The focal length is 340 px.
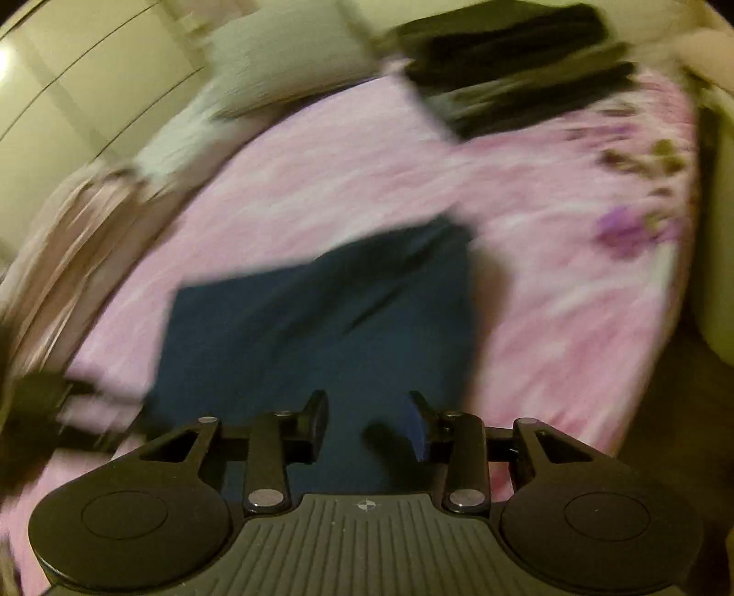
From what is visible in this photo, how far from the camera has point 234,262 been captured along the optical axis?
44.1 cm

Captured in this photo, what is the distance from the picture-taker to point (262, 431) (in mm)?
82

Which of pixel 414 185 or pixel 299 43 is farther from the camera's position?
pixel 299 43

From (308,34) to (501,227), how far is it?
2.468 ft

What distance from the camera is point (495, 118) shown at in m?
0.339

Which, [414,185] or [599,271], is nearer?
[599,271]

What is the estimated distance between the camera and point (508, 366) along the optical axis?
196mm

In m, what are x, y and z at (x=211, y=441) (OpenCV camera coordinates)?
(-0.036, 0.031, 0.073)

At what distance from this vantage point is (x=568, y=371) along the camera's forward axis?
0.584ft

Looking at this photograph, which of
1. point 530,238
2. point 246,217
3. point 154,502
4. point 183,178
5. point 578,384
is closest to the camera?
point 154,502

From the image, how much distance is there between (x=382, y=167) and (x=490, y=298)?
269 mm

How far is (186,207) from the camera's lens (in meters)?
0.674

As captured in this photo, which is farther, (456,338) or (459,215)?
(459,215)

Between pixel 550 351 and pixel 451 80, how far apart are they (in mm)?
339

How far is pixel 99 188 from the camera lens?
1.651 ft

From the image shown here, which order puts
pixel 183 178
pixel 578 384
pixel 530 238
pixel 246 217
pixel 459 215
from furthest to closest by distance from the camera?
pixel 183 178, pixel 246 217, pixel 459 215, pixel 530 238, pixel 578 384

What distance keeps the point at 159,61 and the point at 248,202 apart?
6.308ft

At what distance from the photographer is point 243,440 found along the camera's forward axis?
3.20 inches

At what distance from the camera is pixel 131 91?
4.369 ft

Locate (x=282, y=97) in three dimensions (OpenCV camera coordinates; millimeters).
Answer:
(-190, -527, 685)

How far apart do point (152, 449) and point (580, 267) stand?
253mm

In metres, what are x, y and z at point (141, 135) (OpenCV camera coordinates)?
(-1.326, -1.082, 1.505)

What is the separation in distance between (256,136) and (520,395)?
82.0cm
